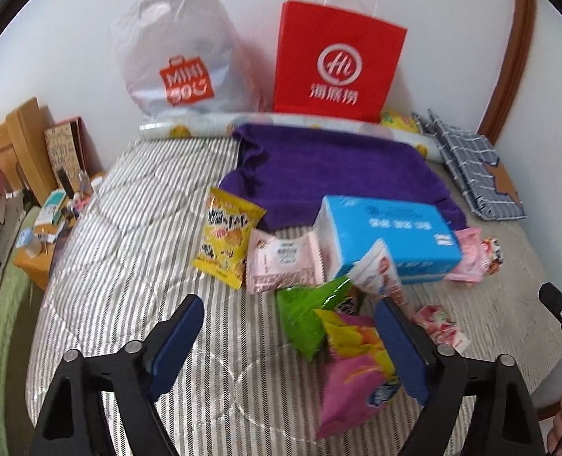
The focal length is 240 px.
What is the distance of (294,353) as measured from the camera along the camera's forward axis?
0.623 ft

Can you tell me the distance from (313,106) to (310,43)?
0.13 meters

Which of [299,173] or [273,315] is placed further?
[299,173]

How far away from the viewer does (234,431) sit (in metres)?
0.14

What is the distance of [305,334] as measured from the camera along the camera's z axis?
178 mm

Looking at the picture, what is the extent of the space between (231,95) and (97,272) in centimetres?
35.6

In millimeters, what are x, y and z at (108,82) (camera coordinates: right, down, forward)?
(-454, -384, 426)

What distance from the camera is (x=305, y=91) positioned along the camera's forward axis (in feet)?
1.37

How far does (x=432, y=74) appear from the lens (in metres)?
0.46

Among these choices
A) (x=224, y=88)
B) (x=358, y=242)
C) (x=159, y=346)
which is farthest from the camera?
(x=224, y=88)

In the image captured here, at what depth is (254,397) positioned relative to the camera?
16.0 cm

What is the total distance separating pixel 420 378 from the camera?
5.8 centimetres

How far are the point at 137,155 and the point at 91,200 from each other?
0.12 m

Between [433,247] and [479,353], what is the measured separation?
15.1 cm

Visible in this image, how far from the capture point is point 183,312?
9.1 centimetres

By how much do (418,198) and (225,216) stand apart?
1.025 feet

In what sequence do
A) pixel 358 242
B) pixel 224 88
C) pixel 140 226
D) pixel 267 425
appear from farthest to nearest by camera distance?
pixel 224 88 → pixel 140 226 → pixel 358 242 → pixel 267 425

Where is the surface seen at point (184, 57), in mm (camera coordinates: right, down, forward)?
(-164, -285, 307)

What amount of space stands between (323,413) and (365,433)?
84mm

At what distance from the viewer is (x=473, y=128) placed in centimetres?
56.6

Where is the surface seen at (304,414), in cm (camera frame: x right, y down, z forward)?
(1.8, 15.1, 15.2)

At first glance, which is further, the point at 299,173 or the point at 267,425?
the point at 299,173

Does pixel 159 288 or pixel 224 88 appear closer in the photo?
pixel 159 288
